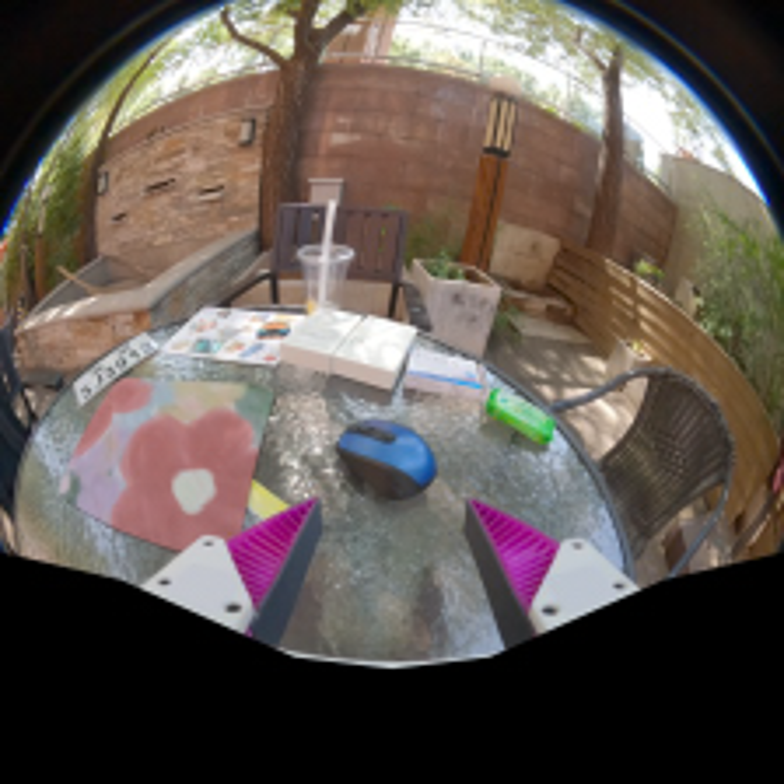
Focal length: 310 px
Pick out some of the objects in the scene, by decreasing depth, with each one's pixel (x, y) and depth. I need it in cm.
- white planter: [621, 358]; 189.8 cm
- white planter: [463, 313]; 160.6 cm
- brown wooden chair: [376, 236]; 98.2 cm
- clear plastic cup: [323, 274]; 42.5 cm
- sticker sheet: [218, 334]; 41.0 cm
- open white book: [358, 348]; 37.6 cm
- green plastic object: [530, 421]; 32.6 cm
- blue computer mouse: [397, 463]; 24.4 cm
- floral mouse pad: [169, 463]; 22.7 cm
- yellow paper: [264, 502]; 22.6 cm

